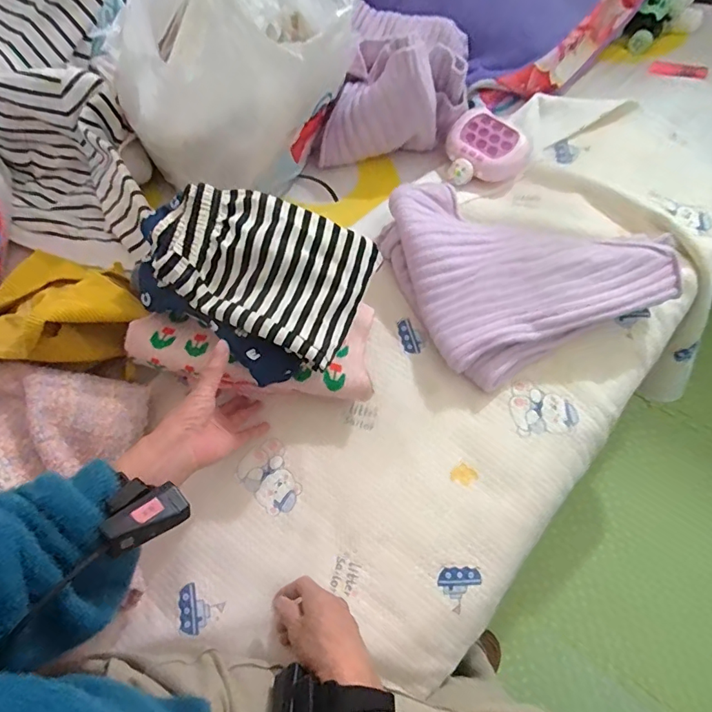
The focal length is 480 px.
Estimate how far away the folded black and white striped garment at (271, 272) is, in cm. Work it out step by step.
Opposite edges: (141, 226), (353, 321)
True size: about 24.6 cm
Size in pixels = sqrt((353 - 141)^2 + (321 - 226)^2) = 232 px
Distance = focal length * true size / size in pixels = 480 * 24.6 / 232 = 50.9 cm
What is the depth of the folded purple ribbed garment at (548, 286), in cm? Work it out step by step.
Opposite edges: (390, 213), (680, 290)
True size: about 39.3 cm
Size in pixels = sqrt((680 - 390)^2 + (290 - 213)^2) = 300 px
Distance = focal length * true size / size in pixels = 480 * 39.3 / 300 = 62.9 cm
